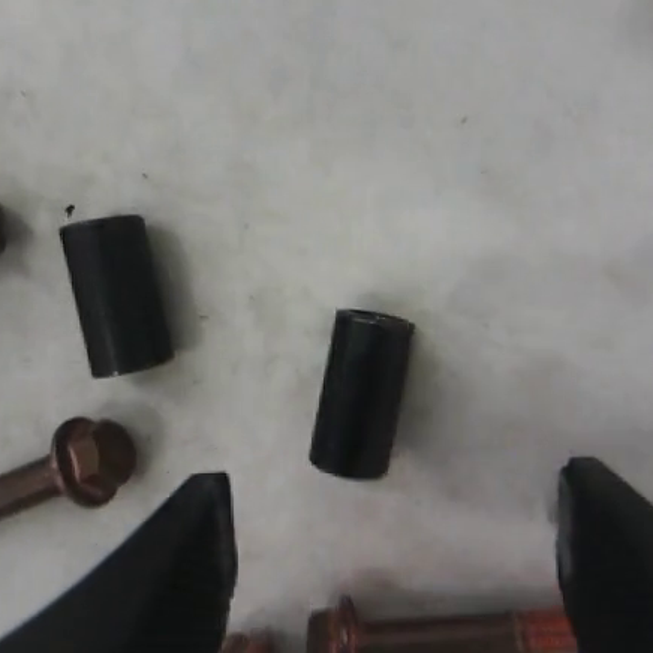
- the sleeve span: 3.5cm
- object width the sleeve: 1.7cm
